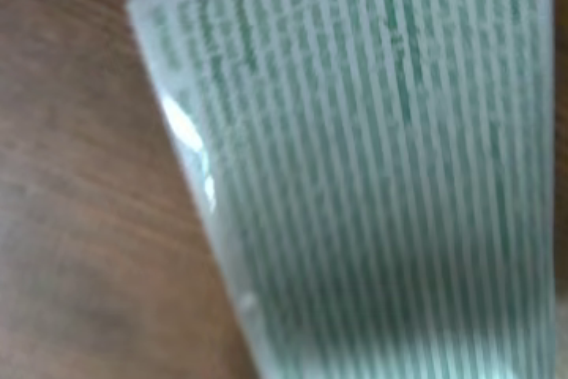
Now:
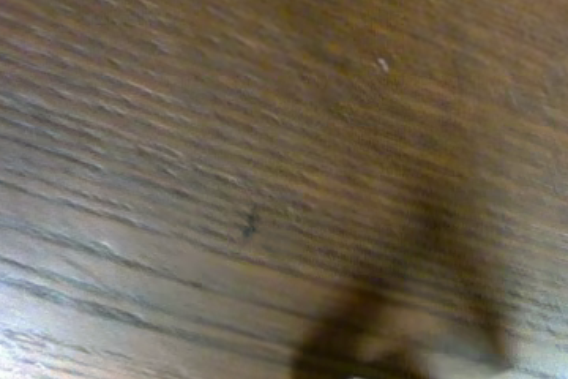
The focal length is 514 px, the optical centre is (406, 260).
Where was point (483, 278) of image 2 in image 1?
out of view
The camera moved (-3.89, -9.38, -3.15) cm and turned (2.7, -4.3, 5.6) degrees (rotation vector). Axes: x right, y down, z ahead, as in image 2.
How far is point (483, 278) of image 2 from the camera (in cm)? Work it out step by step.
Match in image 1: out of view, so can't triangulate
Depth ≈ 10.2 cm
